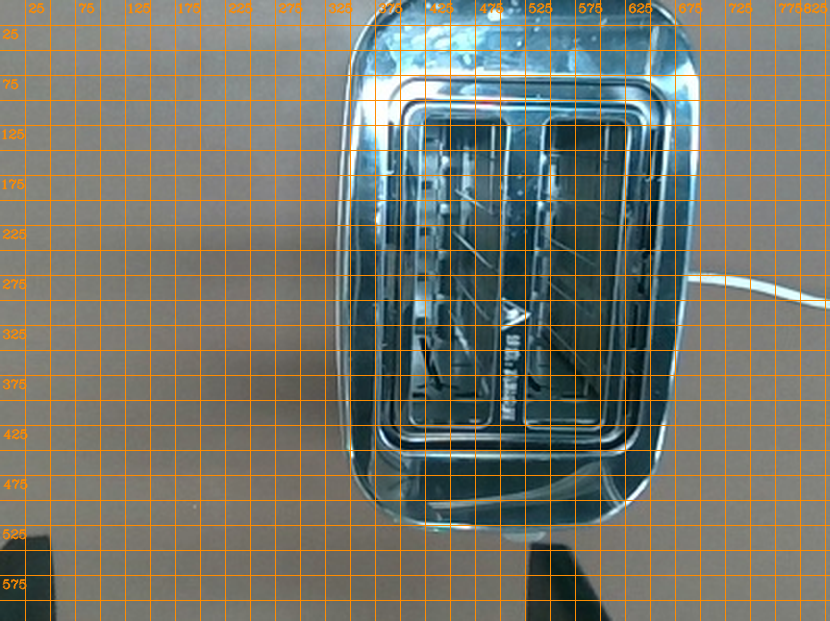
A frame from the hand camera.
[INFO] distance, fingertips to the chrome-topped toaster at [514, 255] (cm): 21.6
